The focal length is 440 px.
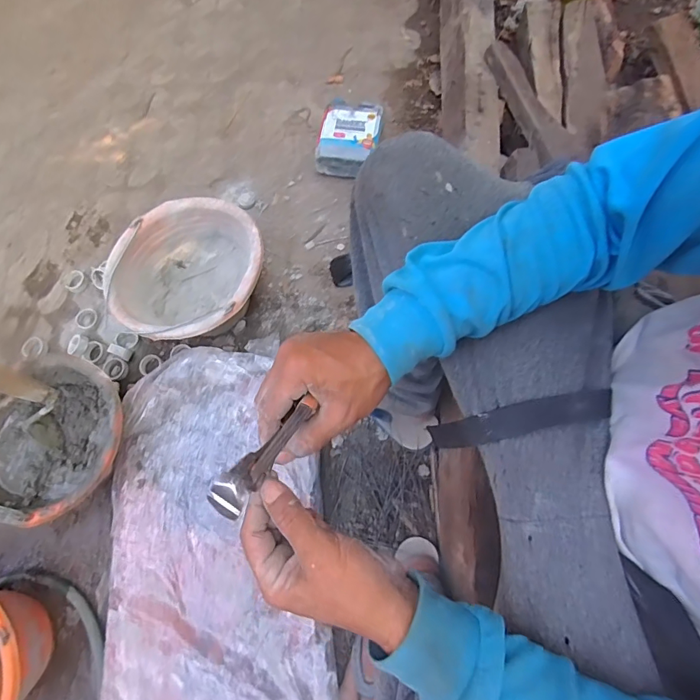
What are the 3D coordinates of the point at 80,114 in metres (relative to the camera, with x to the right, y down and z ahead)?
(-0.638, -0.556, 0.968)

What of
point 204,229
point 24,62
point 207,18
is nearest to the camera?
point 204,229

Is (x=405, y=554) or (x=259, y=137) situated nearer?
(x=405, y=554)

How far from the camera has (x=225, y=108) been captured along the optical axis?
0.983m

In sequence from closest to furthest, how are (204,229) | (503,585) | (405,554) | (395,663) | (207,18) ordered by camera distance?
1. (395,663)
2. (503,585)
3. (405,554)
4. (204,229)
5. (207,18)

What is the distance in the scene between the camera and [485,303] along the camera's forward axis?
1.143ft

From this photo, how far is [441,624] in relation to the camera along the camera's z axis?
295 millimetres

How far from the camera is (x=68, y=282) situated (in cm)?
84.6

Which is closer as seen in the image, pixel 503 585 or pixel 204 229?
pixel 503 585

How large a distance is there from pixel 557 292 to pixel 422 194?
141mm

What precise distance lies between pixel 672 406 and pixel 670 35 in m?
0.939

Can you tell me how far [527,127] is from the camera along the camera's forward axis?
841mm

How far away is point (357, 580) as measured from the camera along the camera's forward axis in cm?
28.5

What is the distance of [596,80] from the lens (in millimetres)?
890

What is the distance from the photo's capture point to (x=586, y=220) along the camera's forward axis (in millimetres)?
342

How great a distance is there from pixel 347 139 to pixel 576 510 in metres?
0.772

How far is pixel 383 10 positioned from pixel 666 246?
108.4 centimetres

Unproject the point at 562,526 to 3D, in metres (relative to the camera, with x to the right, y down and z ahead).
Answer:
(0.172, 0.143, 0.376)

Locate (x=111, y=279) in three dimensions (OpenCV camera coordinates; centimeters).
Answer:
(-39.4, -11.9, 69.0)

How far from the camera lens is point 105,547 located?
73.4 centimetres

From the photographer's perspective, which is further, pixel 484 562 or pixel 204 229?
pixel 204 229

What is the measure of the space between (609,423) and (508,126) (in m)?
0.781

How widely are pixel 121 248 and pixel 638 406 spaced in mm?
730
